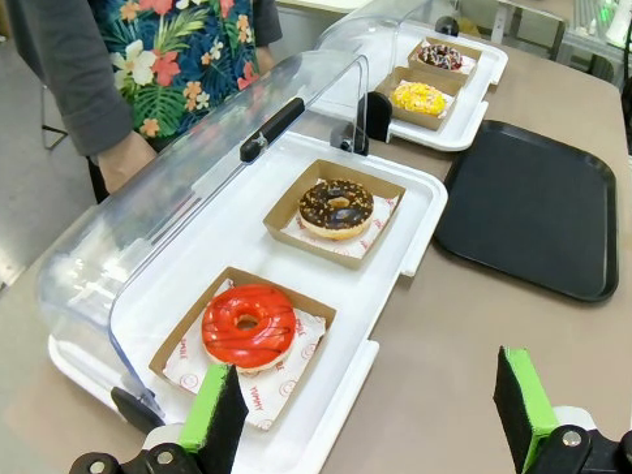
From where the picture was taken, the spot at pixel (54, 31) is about 44.3 cm away.
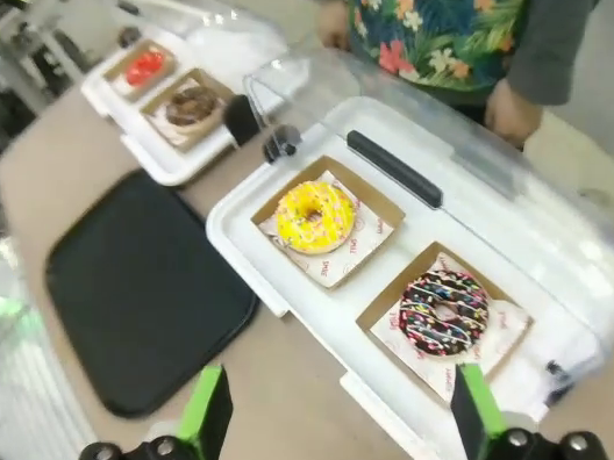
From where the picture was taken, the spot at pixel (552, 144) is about 136.5 cm away.
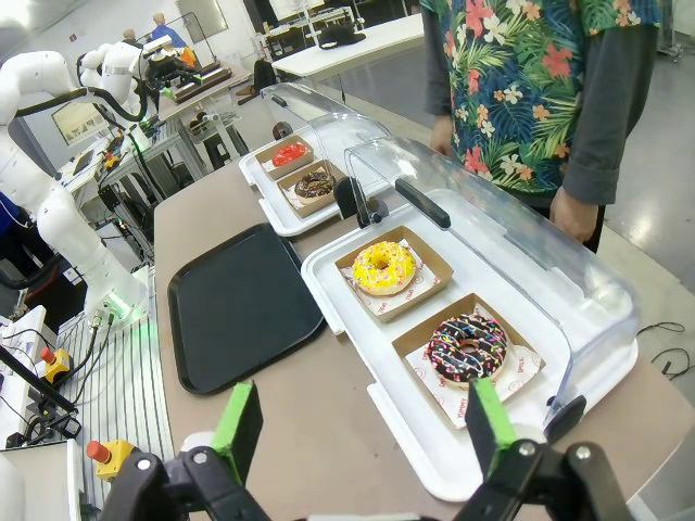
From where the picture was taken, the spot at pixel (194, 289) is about 73.0 cm away.
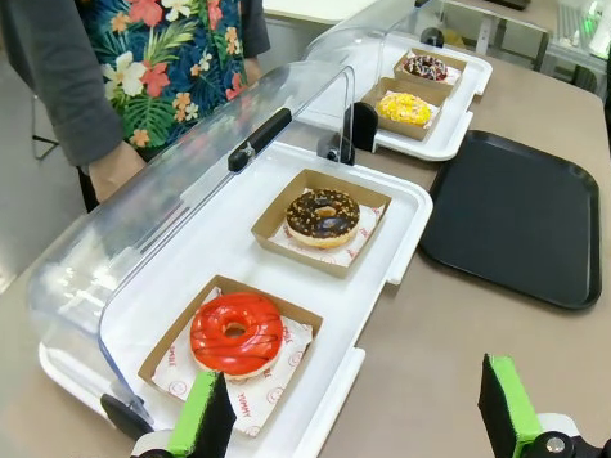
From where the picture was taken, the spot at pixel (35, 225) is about 175.1 cm away.
